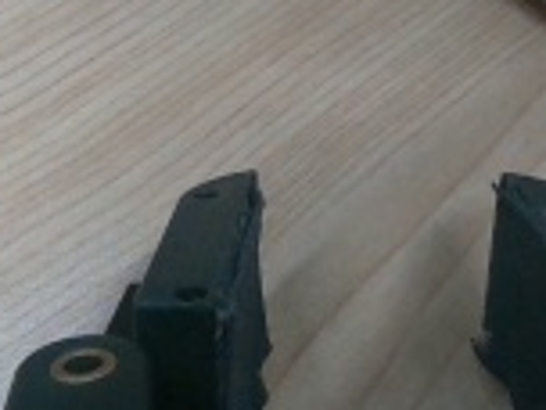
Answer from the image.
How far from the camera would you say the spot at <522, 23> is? Roughly 0.138 metres.
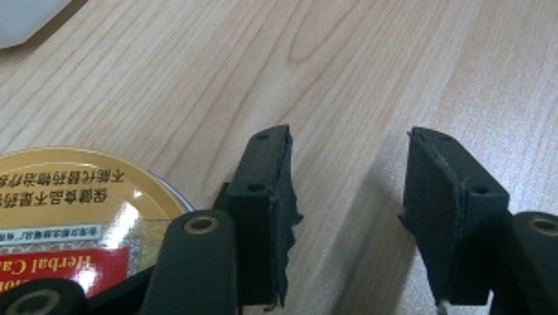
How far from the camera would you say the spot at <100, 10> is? Roughly 0.137 metres.
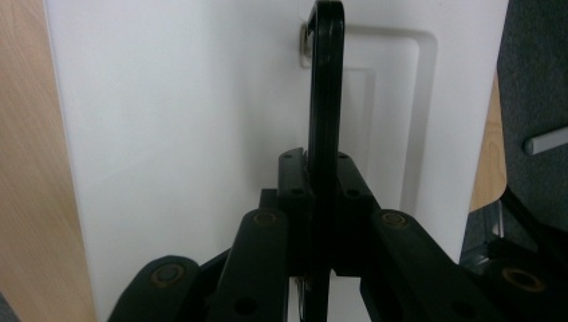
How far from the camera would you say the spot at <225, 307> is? Roughly 0.049 metres.
